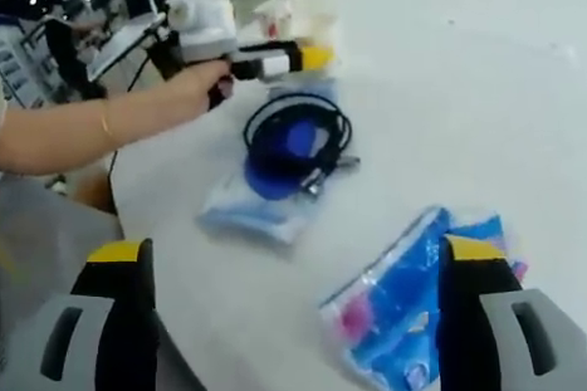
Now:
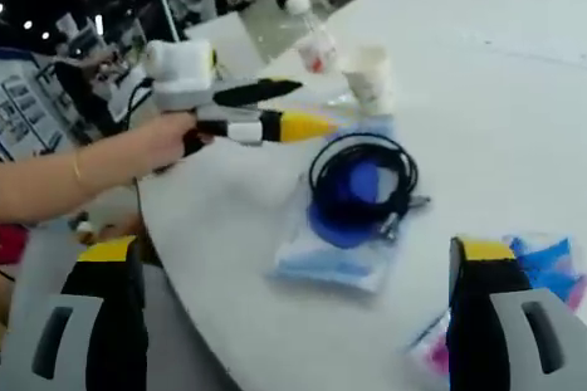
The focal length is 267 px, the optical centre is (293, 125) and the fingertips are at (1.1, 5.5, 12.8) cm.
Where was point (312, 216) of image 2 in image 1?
[246, 168]
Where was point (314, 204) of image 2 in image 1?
[249, 157]
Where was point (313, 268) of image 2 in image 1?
[238, 215]
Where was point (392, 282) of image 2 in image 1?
[311, 236]
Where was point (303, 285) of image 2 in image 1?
[229, 231]
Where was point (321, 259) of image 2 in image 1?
[246, 208]
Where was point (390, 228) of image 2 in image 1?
[313, 182]
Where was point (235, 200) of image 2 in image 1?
[185, 153]
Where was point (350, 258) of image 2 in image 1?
[272, 209]
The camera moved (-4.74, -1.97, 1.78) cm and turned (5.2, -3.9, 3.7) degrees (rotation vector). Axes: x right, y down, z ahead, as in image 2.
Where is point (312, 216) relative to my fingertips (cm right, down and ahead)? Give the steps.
Match in image 1: (246, 168)
Lens distortion: small
With the camera's turn undone = (246, 168) rotated by (-5.2, 3.9, -3.7) degrees = (267, 195)
Disparity in x = 267 − 312 = -45 px
Pixels from centre = 267 − 293 = -26 px
Depth = (focal length × move right − pixels from centre × move ahead) ÷ disparity = (267 × (-4.74) − (-26) × 1.78) ÷ (-45) = (-1265.58 − (-46.28)) ÷ (-45) = -1219.3 ÷ (-45) = 27.1 cm
Right of the camera ≈ 2.0 cm
Down from the camera ≈ 9.7 cm
From the fingertips = (right, down, depth) − fingertips = (2.0, 9.7, 27.1) − (1.1, 5.5, 12.8) = (0.9, 4.2, 14.3) cm
Between the fingers? no
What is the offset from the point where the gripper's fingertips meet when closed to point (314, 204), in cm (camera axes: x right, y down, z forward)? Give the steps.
Match in image 1: (249, 157)
Lens distortion: small
With the camera's turn undone = (249, 157) rotated by (-5.2, 3.9, -3.7) degrees = (270, 184)
Disparity in x = 270 − 314 = -44 px
Pixels from centre = 270 − 293 = -23 px
Depth = (focal length × move right − pixels from centre × move ahead) ÷ disparity = (267 × (-4.74) − (-23) × 1.78) ÷ (-44) = (-1265.58 − (-40.94)) ÷ (-44) = -1224.64 ÷ (-44) = 27.8 cm
Right of the camera ≈ 2.3 cm
Down from the camera ≈ 8.4 cm
From the fingertips = (right, down, depth) − fingertips = (2.3, 8.4, 27.8) − (1.1, 5.5, 12.8) = (1.2, 2.9, 15.0) cm
Between the fingers? no
